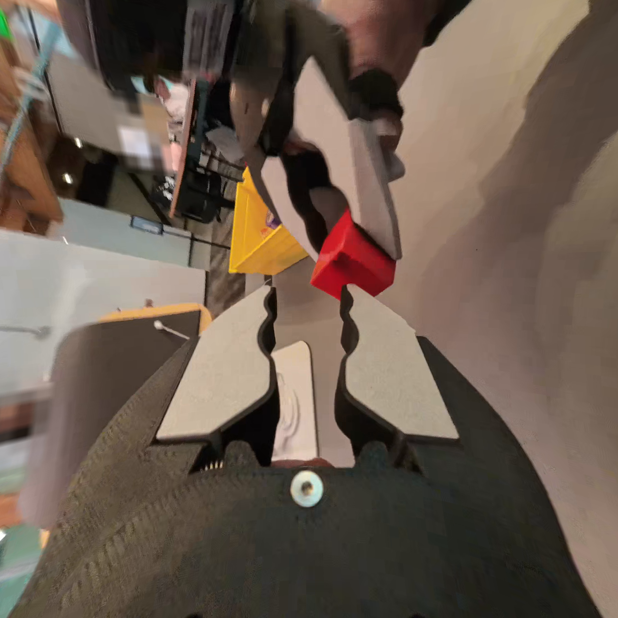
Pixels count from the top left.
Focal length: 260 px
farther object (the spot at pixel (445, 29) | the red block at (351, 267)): The spot at pixel (445, 29).
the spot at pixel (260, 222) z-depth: 598 mm.
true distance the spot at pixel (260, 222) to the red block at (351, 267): 525 mm.
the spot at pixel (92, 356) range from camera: 421 mm.
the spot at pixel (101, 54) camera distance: 114 mm.
